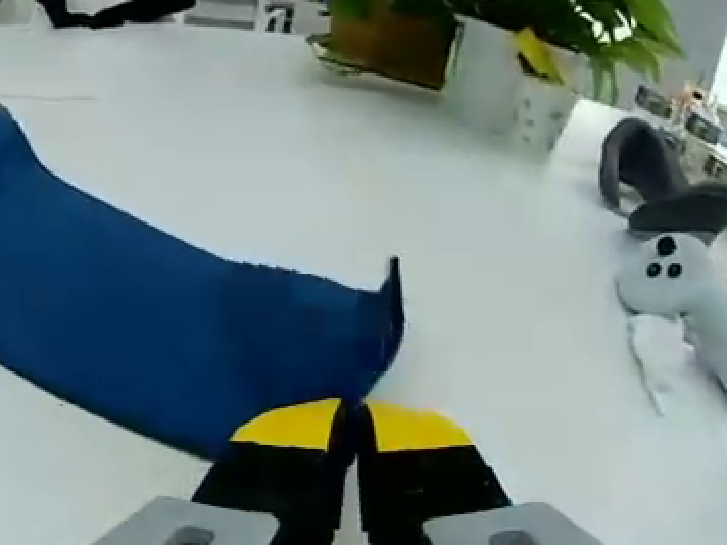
range to the point at (517, 433) = 15.7 cm
range to the blue cloth at (92, 288) = 15.7 cm
range to the point at (60, 141) = 26.6 cm
range to the point at (43, 480) = 9.7 cm
range to the dark headset at (656, 176) = 36.7 cm
